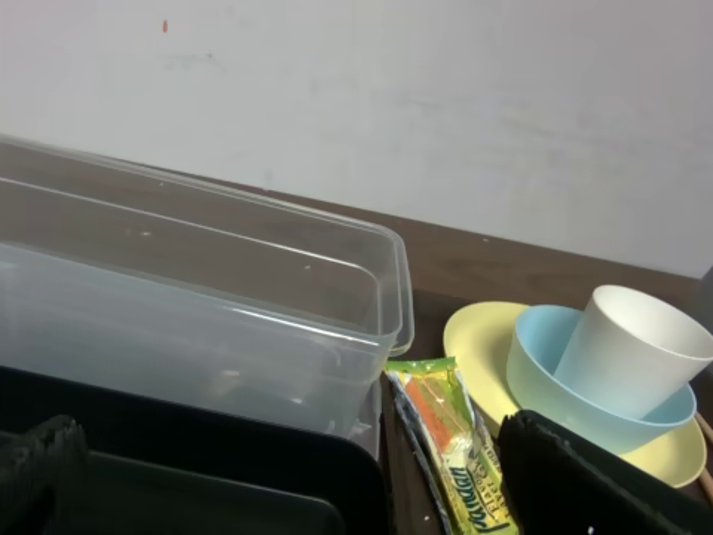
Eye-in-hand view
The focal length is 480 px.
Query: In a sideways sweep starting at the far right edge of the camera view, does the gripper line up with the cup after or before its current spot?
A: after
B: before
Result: B
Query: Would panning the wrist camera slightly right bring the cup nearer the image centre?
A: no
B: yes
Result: B
